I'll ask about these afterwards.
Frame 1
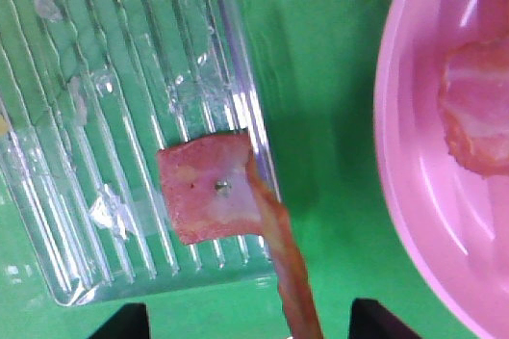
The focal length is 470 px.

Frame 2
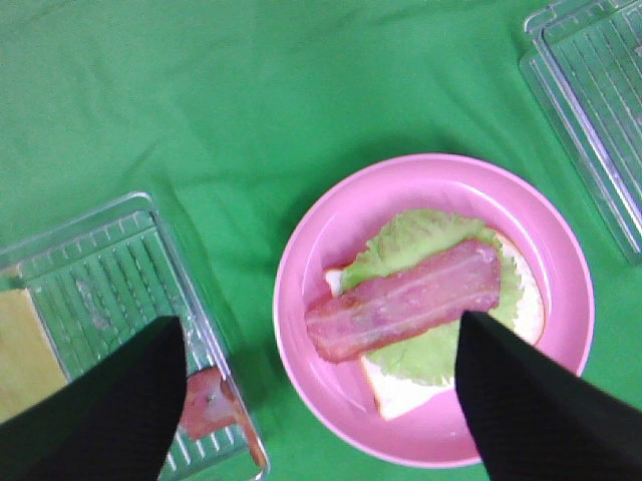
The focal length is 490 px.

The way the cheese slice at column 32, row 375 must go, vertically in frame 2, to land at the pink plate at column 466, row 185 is up.
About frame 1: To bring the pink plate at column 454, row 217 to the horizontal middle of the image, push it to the left.
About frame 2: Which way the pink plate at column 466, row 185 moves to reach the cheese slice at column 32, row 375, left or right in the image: left.
